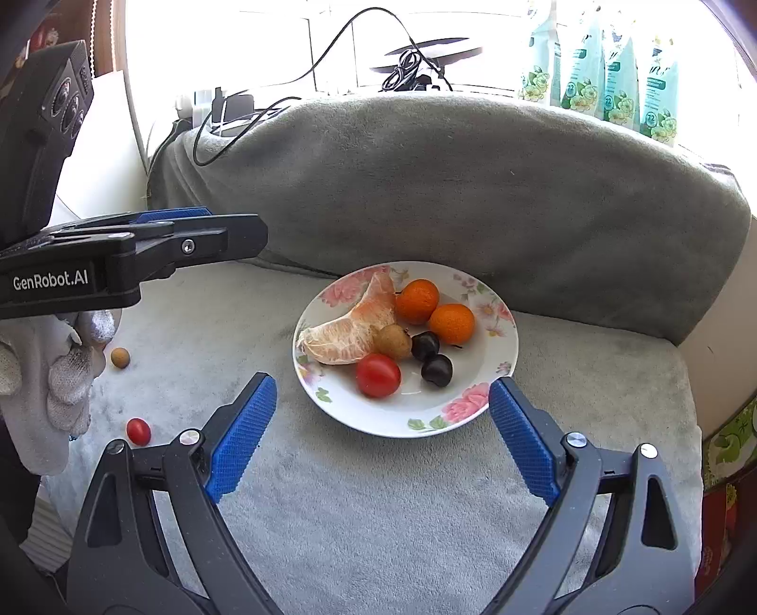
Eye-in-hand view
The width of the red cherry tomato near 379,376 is 3.2 cm.
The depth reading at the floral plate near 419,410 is 18.6 cm.
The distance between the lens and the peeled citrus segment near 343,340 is 21.4 cm.
